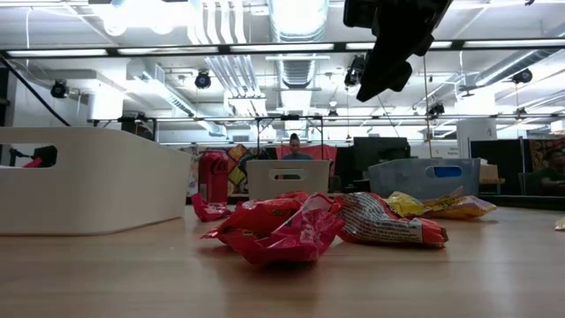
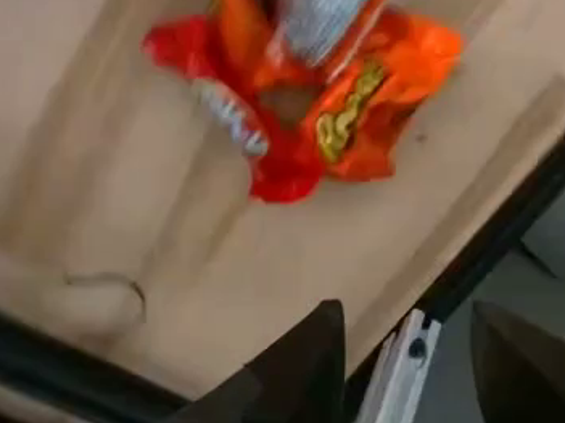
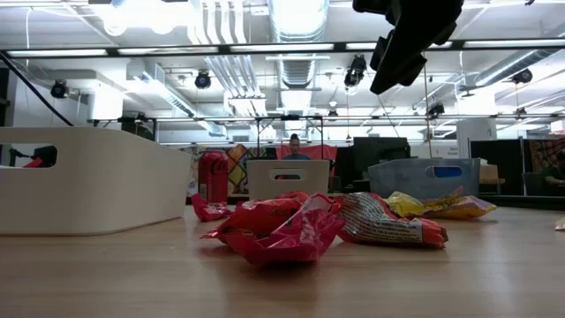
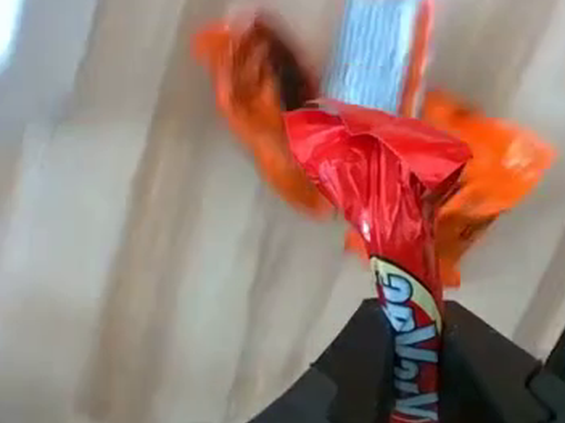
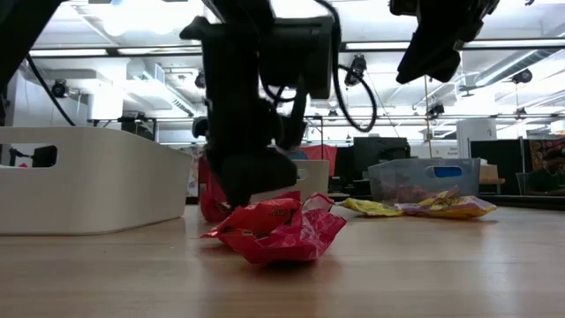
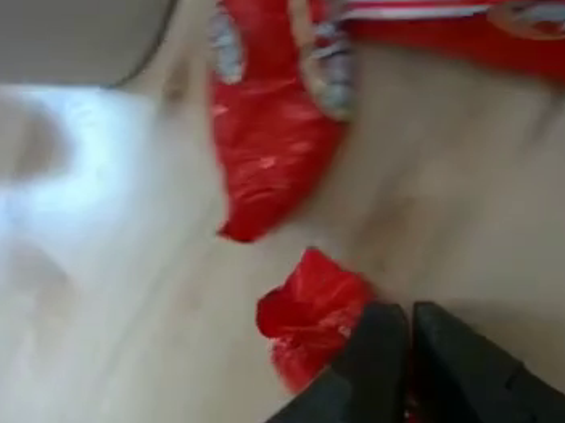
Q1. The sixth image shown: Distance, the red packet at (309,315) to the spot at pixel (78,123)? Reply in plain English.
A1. Close to 9.3 cm.

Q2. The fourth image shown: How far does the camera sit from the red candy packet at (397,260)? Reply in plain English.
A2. The camera is 8.6 cm from the red candy packet at (397,260).

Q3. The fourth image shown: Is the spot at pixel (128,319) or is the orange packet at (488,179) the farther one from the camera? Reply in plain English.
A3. The spot at pixel (128,319), I'd say.

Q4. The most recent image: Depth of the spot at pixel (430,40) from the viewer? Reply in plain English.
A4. Approximately 9.2 cm.

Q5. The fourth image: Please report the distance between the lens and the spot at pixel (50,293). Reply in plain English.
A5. The depth is 24.2 cm.

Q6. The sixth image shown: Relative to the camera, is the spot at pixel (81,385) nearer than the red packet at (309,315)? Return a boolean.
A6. false

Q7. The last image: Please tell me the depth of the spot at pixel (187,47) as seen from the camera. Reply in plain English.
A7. About 13.8 cm.

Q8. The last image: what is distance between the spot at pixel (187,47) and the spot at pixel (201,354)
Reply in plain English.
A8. Around 8.0 cm.

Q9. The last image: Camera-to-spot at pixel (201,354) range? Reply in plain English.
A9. It's about 14.3 cm away.

